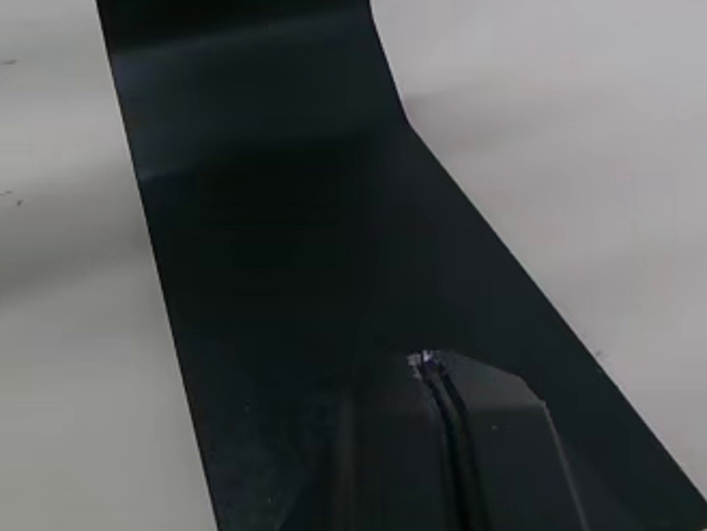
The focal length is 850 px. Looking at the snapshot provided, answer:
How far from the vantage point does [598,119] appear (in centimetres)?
15.8

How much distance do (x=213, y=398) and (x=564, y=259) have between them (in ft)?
0.19

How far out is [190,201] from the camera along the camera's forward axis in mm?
140

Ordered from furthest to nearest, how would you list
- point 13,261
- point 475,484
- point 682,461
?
point 13,261 → point 682,461 → point 475,484

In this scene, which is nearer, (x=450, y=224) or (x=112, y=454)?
(x=112, y=454)

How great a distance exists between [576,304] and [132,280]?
0.215 ft

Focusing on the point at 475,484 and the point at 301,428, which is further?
the point at 301,428

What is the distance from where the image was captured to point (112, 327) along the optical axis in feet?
0.39

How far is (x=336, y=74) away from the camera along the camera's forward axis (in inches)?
6.17

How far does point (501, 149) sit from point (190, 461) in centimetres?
8.1

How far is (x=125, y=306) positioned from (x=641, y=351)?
73 millimetres

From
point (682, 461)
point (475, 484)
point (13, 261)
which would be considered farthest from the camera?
point (13, 261)

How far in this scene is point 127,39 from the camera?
0.485ft

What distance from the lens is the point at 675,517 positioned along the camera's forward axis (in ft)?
0.31

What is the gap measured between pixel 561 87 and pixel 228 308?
0.09m

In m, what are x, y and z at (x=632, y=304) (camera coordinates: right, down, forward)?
(0.039, 0.006, 0.121)

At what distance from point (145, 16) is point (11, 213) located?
4.1 cm

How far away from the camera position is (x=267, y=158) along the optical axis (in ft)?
0.48

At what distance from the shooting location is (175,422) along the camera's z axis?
0.348 feet

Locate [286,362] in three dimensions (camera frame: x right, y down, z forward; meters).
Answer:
(-0.009, 0.013, 0.112)

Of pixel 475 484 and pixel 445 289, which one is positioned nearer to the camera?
pixel 475 484

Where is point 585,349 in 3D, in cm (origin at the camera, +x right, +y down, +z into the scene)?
(3.1, 1.1, 11.5)

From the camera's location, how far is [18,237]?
13.5 centimetres
